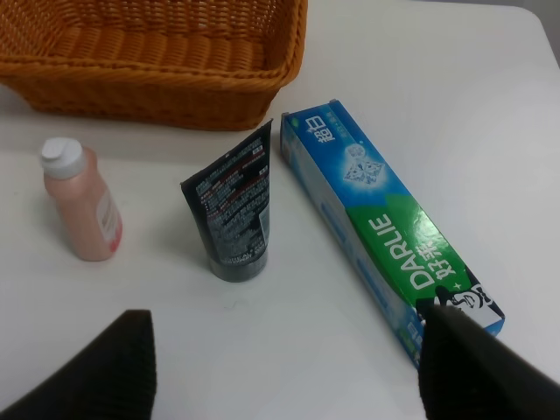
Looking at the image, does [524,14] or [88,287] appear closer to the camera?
[88,287]

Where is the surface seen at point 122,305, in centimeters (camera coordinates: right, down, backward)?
(-11.7, 7.0, -40.1)

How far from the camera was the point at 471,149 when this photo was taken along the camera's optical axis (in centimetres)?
50.6

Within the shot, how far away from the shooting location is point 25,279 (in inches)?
16.23

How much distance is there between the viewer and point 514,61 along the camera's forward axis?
0.587 meters

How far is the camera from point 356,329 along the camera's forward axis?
39.3 cm

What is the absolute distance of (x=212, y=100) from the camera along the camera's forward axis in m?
0.453

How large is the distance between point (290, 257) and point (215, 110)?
15.0 centimetres

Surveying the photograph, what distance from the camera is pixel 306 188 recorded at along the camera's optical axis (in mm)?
465

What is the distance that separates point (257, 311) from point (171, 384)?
8.0 centimetres

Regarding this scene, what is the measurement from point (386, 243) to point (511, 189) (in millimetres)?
162

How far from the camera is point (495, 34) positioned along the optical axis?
61.6 centimetres

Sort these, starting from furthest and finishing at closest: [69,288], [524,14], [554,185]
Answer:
[524,14] > [554,185] > [69,288]

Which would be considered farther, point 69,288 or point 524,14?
point 524,14

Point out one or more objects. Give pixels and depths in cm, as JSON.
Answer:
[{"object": "tube", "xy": [234, 210], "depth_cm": 35.5}]

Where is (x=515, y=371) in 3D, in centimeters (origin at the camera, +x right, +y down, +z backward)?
(4.4, 2.9, -10.0)

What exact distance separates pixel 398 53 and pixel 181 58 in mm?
238

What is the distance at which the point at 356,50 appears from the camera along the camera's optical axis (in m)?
0.593
